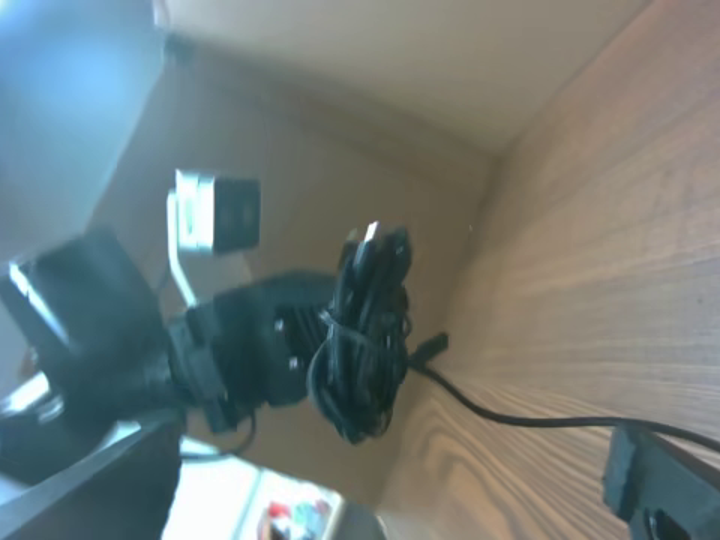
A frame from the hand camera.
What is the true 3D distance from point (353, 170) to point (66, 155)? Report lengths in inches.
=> approximately 79.2 inches
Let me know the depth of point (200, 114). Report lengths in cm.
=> approximately 107.4 centimetres
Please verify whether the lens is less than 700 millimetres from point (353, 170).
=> no
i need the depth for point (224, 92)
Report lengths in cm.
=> approximately 108.1 centimetres
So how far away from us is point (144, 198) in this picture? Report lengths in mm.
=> approximately 1046 millimetres
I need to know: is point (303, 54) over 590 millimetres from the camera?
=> yes
